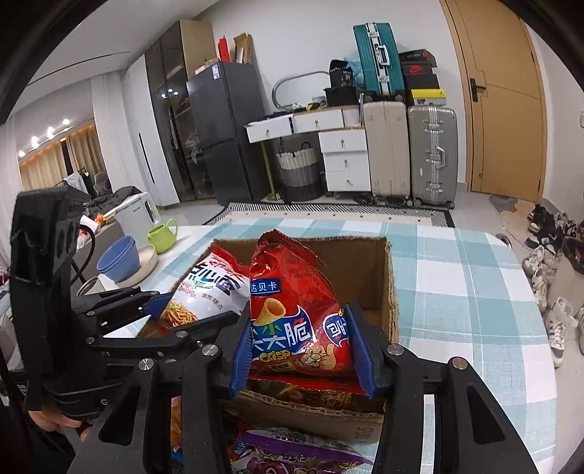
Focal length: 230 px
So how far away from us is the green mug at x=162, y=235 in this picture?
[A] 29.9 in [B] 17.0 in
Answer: A
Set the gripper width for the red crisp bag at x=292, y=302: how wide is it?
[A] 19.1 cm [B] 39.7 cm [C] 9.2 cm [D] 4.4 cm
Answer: D
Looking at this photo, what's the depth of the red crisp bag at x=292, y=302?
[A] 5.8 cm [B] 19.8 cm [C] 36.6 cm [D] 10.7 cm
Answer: D
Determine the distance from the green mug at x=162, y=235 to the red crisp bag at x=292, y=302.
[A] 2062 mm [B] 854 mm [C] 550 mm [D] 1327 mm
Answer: B
